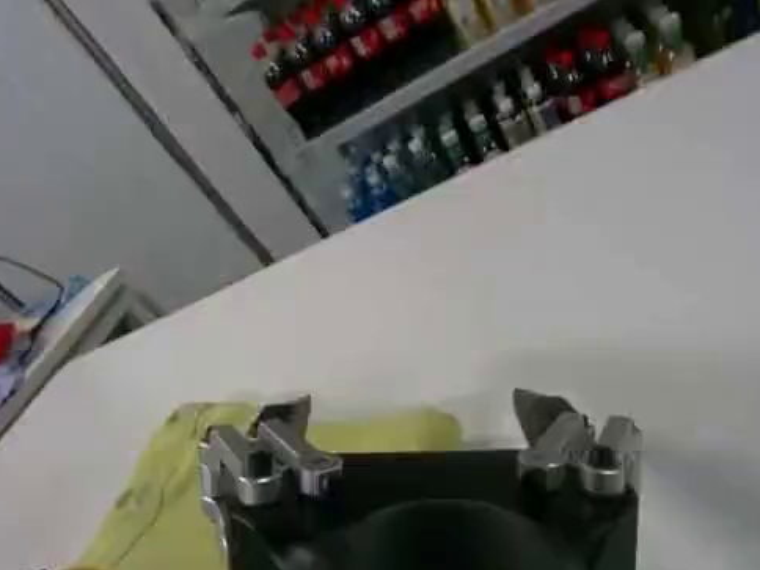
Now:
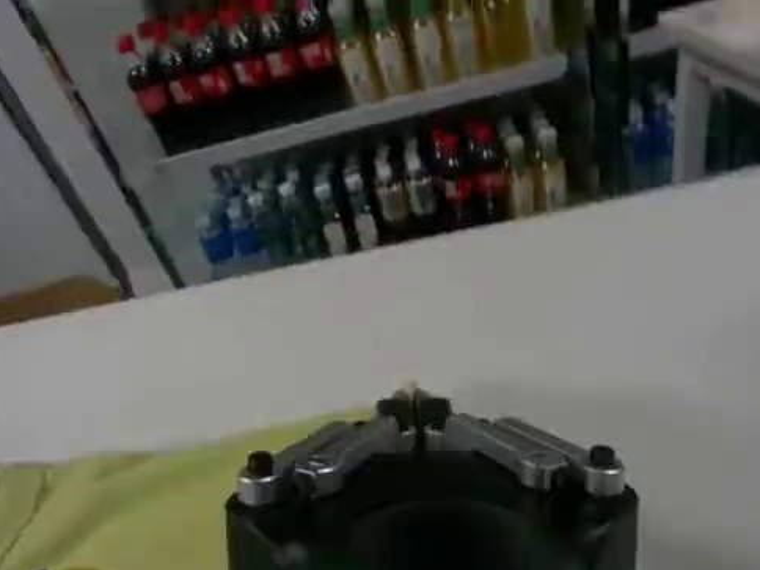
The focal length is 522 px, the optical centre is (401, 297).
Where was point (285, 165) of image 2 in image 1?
[408, 125]
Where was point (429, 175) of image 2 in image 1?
[550, 96]
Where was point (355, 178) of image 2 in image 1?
[478, 118]
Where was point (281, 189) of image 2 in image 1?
[411, 146]
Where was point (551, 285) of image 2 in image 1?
[738, 106]
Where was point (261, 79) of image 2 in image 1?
[378, 46]
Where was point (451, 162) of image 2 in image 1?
[570, 77]
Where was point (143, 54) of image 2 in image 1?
[273, 55]
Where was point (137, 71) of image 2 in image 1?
[272, 71]
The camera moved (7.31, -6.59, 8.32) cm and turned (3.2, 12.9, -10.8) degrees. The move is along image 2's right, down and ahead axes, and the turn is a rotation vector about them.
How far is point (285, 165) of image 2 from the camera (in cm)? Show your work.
In image 1: (408, 125)
Lens distortion: small
With the camera's turn undone = (408, 125) rotated by (-3.2, -12.9, 10.8) degrees = (320, 148)
Parallax in x = 320 − 285 = 35 px
Pixels from centre = 320 − 401 = -81 px
Depth = (focal length × move right − pixels from centre × move ahead) / parallax = (522 × 7.31 − (-81) × 8.32) / 35 = (3815.82 − (-673.92)) / 35 = 4489.74 / 35 = 128.3 cm
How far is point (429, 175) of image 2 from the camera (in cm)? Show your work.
In image 1: (550, 96)
Lens distortion: small
With the camera's turn undone = (550, 96) rotated by (-3.2, -12.9, 10.8) degrees = (458, 155)
Parallax in x = 458 − 429 = 29 px
Pixels from centre = 458 − 401 = 57 px
Depth = (focal length × move right − pixels from centre × move ahead) / parallax = (522 × 7.31 − 57 × 8.32) / 29 = (3815.82 − 474.24) / 29 = 3341.58 / 29 = 115.2 cm
